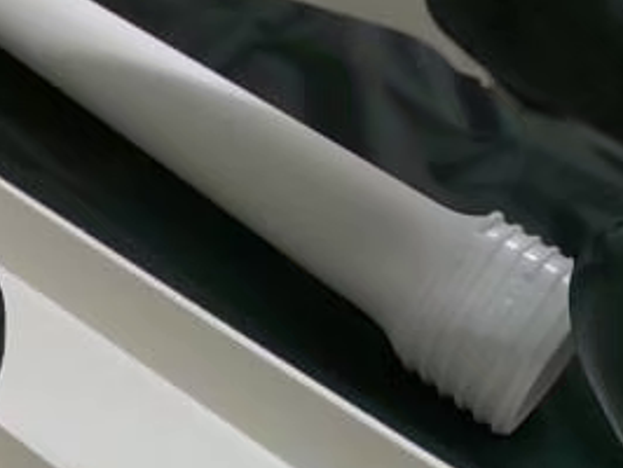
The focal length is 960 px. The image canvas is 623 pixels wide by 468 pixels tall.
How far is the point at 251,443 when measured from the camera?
0.846 ft

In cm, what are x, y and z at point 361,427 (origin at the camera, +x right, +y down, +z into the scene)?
(1.2, 4.9, 24.5)

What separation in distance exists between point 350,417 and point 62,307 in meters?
0.091

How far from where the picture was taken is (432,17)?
208 mm

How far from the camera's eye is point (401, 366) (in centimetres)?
30.5

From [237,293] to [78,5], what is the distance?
13.1 cm

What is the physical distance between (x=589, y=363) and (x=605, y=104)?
0.319 ft

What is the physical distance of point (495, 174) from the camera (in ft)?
1.280

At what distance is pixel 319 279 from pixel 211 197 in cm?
4.8

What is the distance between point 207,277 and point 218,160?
4.0cm

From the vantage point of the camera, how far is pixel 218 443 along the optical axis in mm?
256

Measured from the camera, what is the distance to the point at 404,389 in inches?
11.70

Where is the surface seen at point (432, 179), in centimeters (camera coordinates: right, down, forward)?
(4.7, -2.2, 38.1)

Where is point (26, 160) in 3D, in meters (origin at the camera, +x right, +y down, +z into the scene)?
(-0.106, -0.028, 0.348)

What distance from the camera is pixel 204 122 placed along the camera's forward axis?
325 mm

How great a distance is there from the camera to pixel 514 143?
0.407m

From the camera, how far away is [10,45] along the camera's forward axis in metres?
0.364

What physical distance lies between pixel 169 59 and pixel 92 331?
114mm
